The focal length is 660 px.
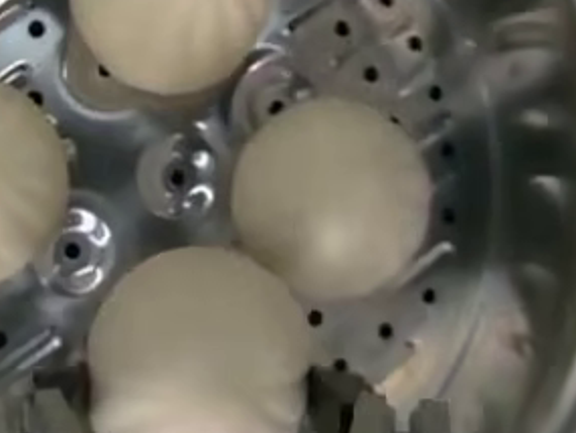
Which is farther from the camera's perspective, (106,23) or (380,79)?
(380,79)

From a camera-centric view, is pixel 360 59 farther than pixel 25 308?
Yes

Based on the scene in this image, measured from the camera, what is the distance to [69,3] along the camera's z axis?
255mm

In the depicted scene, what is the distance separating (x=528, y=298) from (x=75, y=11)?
7.84 inches

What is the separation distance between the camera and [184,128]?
26.6 centimetres

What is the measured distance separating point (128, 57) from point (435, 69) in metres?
0.134

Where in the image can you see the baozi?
[201, 355]

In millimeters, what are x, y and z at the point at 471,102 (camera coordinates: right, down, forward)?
(75, -48, 295)

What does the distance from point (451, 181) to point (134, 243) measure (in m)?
0.137

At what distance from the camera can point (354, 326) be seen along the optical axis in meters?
0.283

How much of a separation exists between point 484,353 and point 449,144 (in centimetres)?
8.7

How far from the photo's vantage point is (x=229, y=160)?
10.64 inches

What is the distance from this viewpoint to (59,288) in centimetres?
25.0

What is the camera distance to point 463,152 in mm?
298

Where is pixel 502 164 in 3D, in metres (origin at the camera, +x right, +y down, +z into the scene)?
(0.085, -0.021, 0.291)

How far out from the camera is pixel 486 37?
0.278 meters

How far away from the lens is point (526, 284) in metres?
0.269
